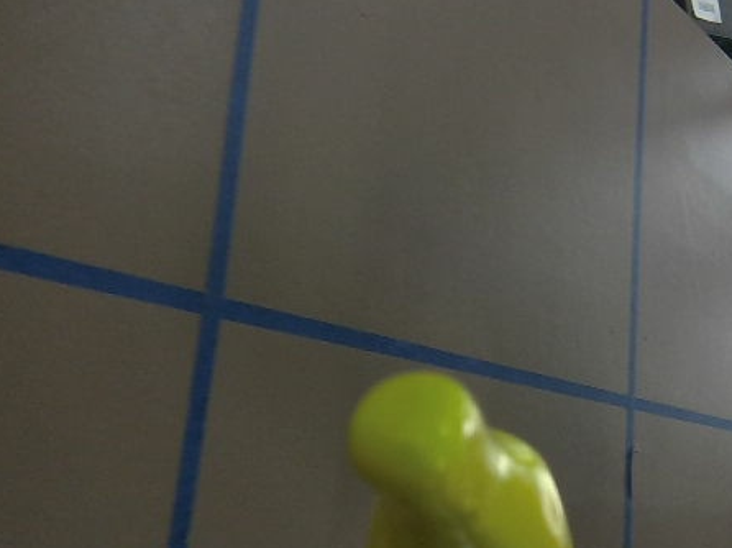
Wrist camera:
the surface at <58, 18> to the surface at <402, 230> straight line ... 21.2 cm
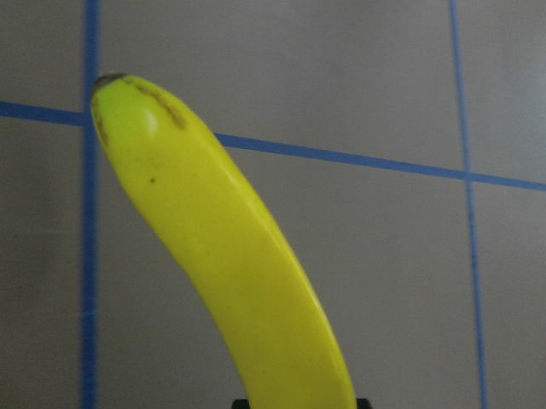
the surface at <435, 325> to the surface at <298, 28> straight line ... 32.9 cm
